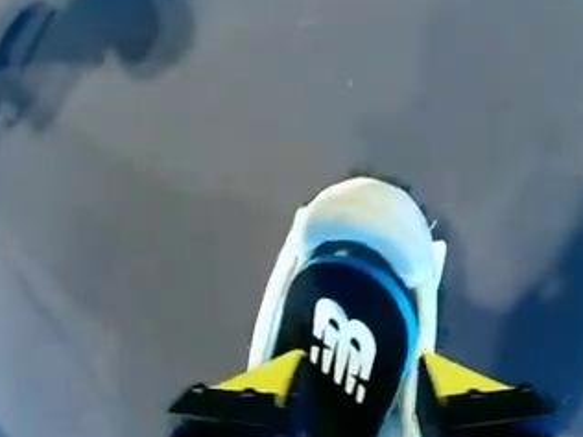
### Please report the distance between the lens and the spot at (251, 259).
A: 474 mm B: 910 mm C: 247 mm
C

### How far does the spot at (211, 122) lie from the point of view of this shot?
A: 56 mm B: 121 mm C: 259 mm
C

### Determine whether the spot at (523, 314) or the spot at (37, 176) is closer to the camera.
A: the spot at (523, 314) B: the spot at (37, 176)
A

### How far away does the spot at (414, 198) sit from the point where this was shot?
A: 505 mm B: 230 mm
B

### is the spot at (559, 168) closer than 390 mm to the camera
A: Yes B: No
A

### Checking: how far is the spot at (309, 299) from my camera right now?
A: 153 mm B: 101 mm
A

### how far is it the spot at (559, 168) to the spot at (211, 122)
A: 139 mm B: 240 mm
B

